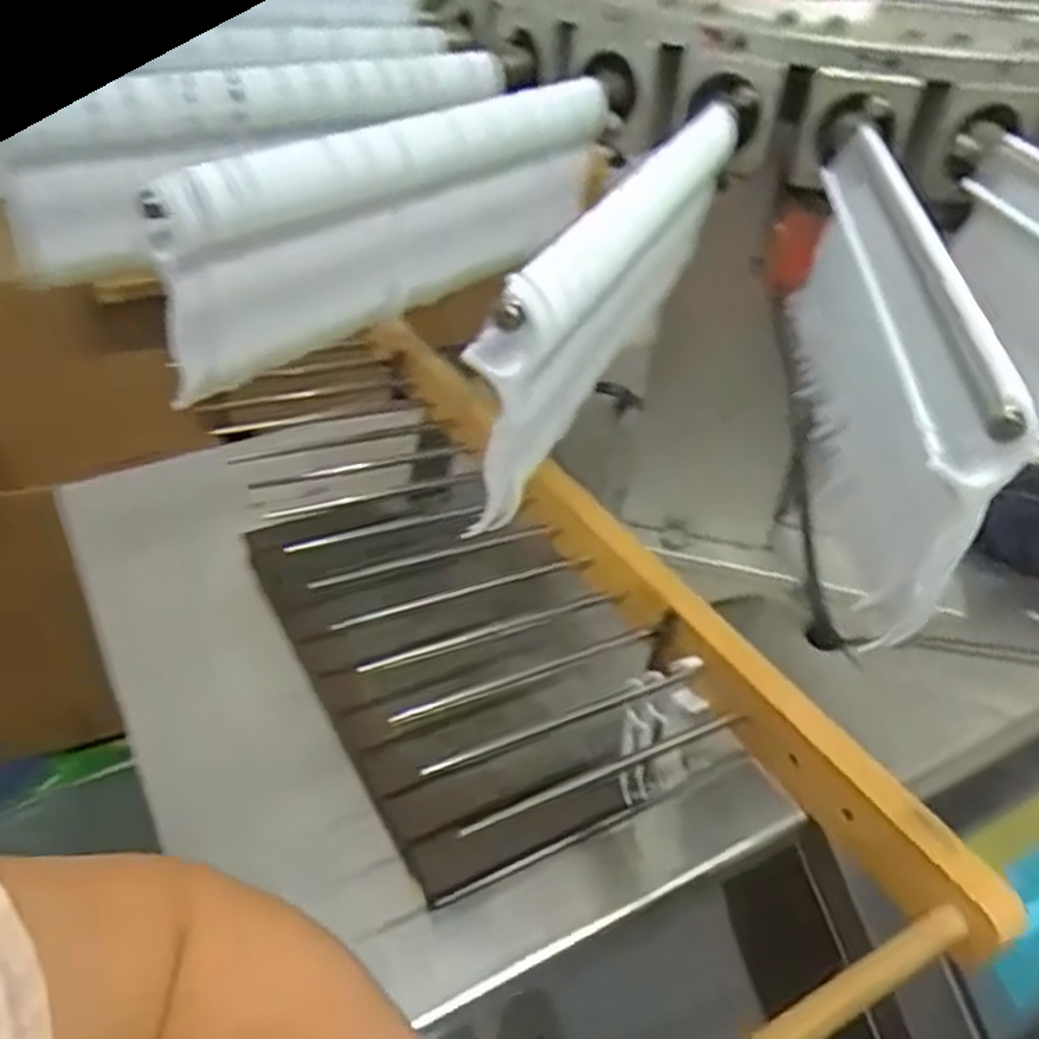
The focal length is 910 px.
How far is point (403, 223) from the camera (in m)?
0.329
